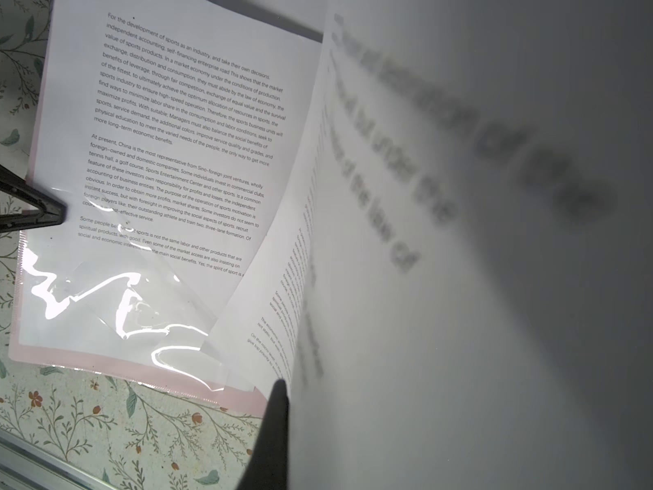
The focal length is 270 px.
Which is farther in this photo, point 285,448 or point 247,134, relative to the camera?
point 247,134

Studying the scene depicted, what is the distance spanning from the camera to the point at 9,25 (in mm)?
247

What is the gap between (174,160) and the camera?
22.4 cm

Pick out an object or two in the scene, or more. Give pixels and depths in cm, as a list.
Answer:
- folder (82,366): 25.9 cm

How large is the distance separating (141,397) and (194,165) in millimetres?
234

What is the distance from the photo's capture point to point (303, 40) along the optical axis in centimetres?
22.6

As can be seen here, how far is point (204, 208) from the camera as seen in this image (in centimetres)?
23.0

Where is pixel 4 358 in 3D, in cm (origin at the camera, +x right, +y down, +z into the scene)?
(-37.2, 12.3, 27.4)

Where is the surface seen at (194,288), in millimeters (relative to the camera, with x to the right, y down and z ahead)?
(-122, 37, 240)

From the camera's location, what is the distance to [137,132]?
0.716 ft

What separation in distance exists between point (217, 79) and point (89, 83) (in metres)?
0.11

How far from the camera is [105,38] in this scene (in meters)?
0.21

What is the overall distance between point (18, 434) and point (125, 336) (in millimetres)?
207

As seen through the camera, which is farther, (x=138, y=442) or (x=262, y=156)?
(x=138, y=442)

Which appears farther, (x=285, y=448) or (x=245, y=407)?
(x=245, y=407)

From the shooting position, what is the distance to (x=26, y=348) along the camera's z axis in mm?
250

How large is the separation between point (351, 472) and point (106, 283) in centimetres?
24.6

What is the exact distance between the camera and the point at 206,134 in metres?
0.23
